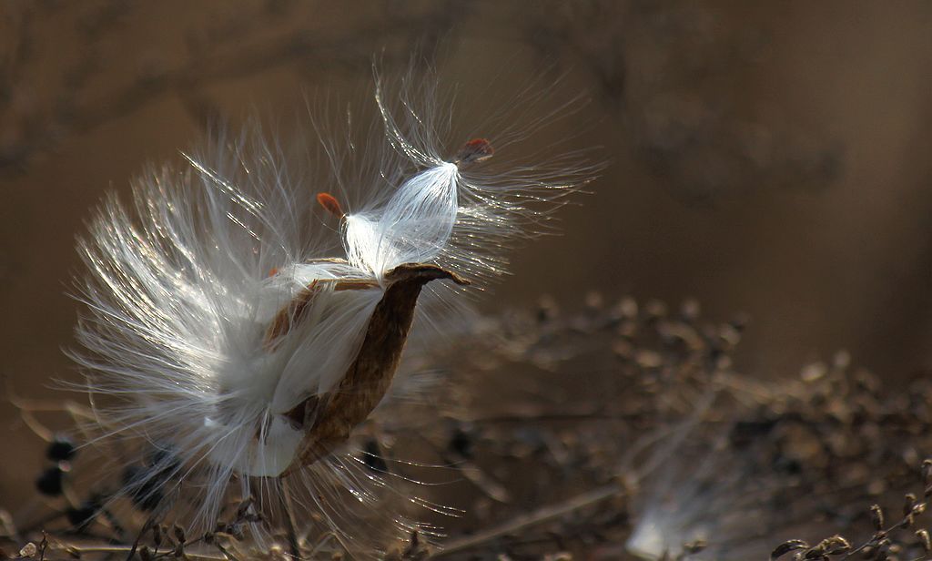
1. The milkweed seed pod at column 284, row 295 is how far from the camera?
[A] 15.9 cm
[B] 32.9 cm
B
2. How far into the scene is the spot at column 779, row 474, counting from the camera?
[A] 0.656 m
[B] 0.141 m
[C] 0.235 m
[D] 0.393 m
D
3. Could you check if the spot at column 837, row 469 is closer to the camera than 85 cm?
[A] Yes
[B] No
A
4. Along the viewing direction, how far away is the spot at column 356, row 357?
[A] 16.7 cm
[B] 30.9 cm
B
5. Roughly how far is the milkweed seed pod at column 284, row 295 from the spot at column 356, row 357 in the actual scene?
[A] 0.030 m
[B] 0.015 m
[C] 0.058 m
A
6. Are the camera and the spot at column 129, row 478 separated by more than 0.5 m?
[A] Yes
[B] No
B
